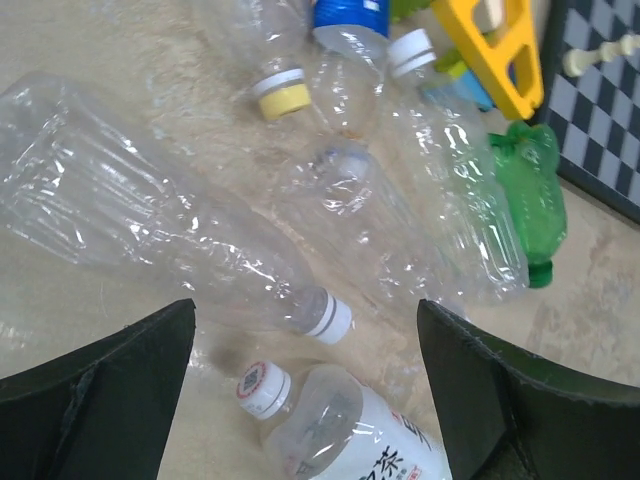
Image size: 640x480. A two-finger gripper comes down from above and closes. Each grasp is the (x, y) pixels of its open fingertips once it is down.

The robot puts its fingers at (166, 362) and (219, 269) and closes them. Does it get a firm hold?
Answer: No

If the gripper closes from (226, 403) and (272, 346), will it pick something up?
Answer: Yes

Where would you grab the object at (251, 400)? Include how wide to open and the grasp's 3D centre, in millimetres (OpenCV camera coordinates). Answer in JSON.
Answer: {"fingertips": [[243, 413], [277, 347]], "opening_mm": 44, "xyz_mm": [-41, 86, 243]}

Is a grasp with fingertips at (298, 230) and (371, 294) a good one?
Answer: No

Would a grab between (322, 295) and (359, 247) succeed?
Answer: No

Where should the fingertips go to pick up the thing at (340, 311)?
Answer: [[298, 342], [331, 286]]

